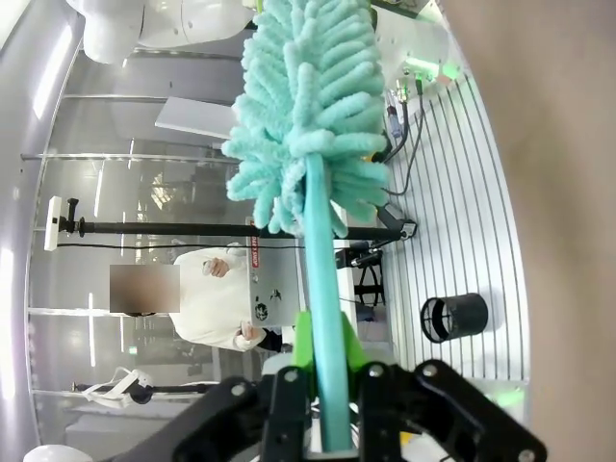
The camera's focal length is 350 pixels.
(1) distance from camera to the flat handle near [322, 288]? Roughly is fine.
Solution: 124 mm
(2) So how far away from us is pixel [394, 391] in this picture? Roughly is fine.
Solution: 98 mm
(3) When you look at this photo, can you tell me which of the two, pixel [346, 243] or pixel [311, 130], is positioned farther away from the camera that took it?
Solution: pixel [346, 243]
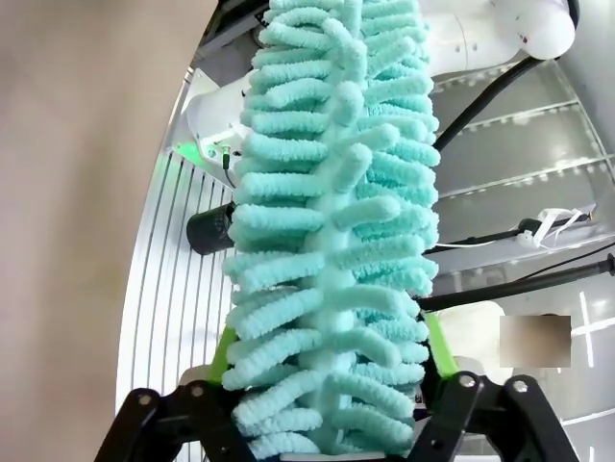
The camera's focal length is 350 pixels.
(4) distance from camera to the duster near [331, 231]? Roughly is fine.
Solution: 106 mm
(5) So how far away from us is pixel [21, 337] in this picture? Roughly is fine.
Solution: 220 mm
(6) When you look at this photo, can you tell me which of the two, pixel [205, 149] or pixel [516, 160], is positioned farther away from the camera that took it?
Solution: pixel [516, 160]
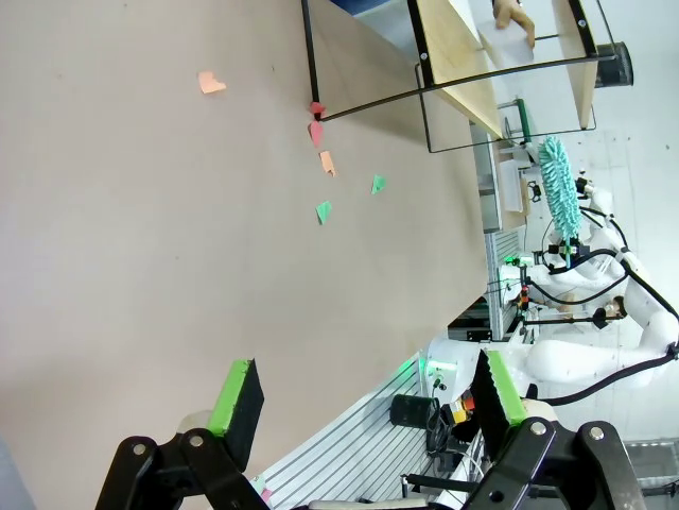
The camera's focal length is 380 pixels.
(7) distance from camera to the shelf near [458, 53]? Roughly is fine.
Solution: 469 mm
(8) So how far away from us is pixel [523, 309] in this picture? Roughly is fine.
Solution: 2298 mm
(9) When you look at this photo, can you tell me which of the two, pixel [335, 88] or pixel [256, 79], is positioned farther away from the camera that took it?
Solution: pixel [335, 88]
